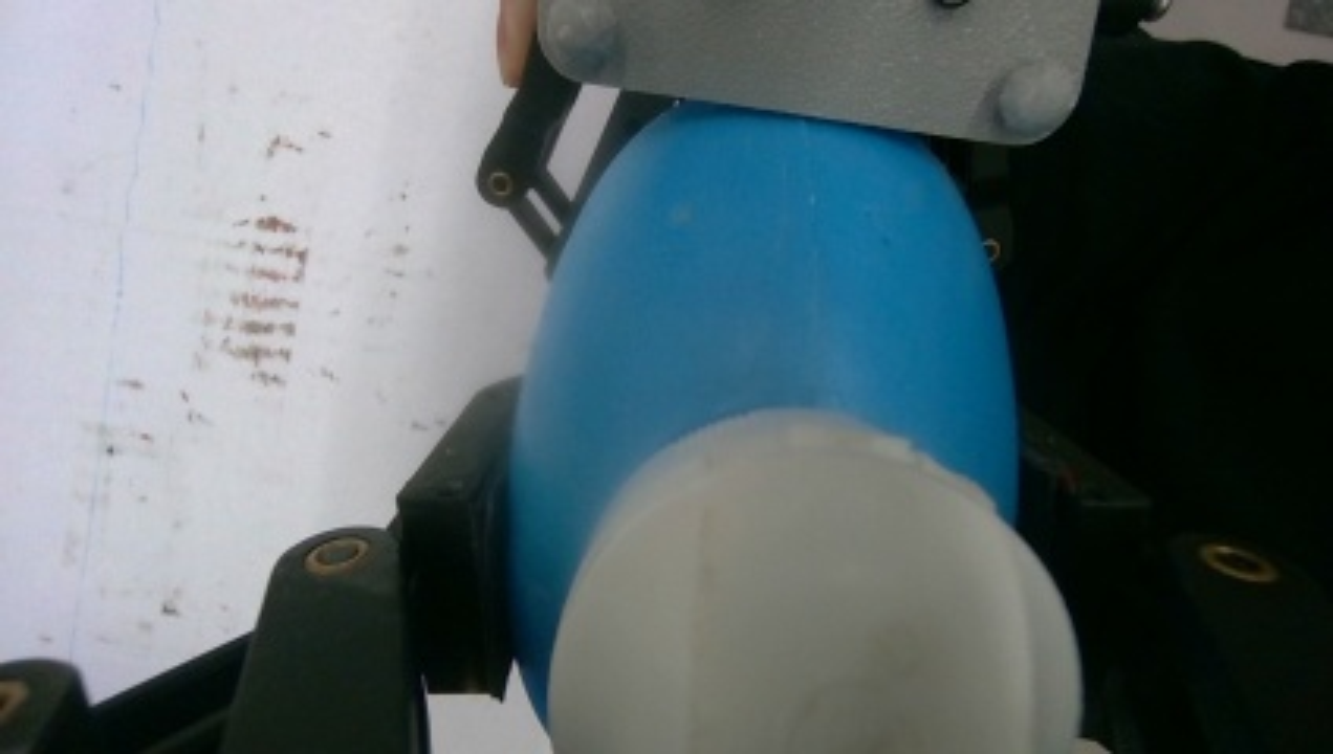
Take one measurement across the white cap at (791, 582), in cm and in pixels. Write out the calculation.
Actual size ≈ 4.1 cm
Edges: (576, 582), (1051, 582)
Apparent size = 1051 - 576 = 475 px
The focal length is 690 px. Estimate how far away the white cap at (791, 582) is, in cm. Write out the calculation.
Depth = focal length × actual size / apparent size = 690 × 4.1 / 475 = 6.0 cm
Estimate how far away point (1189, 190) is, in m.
0.34
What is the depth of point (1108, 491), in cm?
7.7
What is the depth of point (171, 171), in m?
0.29
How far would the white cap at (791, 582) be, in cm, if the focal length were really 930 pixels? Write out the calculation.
Depth = focal length × actual size / apparent size = 930 × 4.1 / 475 = 8.0 cm
